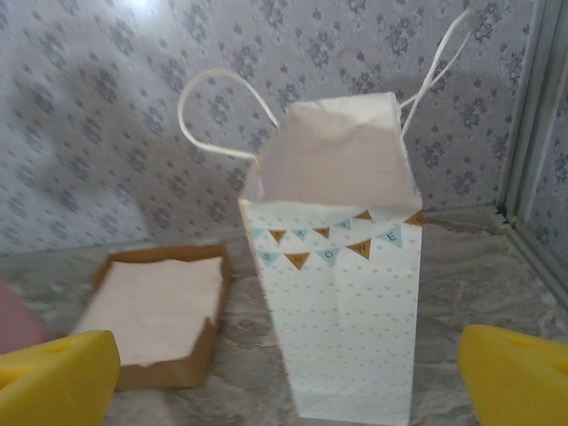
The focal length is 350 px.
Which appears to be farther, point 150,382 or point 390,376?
point 150,382

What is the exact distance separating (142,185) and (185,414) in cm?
41.9

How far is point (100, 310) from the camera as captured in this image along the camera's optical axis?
50.4 cm

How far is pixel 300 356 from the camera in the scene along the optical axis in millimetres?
302

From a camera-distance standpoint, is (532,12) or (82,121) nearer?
(532,12)

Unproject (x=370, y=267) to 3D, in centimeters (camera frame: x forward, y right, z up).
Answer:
(23.2, 5.7, -3.6)

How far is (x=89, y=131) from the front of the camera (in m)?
0.603

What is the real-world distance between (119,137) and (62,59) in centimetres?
14.0

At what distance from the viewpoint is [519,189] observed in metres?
0.592

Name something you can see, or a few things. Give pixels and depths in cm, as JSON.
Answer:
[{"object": "paper bag", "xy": [342, 311], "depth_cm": 26.1}, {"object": "napkin tray", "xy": [169, 368], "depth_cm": 38.9}]

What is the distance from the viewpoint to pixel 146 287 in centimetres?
53.0

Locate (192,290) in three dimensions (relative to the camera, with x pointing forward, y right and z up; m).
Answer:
(0.510, -0.137, -0.114)

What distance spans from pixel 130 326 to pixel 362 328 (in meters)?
0.344

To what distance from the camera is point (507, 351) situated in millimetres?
75

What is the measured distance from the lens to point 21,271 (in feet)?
2.250

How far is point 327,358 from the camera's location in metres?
0.298

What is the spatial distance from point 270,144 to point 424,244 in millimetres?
369

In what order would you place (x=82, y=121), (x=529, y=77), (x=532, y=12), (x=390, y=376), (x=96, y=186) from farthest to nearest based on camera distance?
(x=96, y=186) > (x=82, y=121) > (x=529, y=77) > (x=532, y=12) > (x=390, y=376)
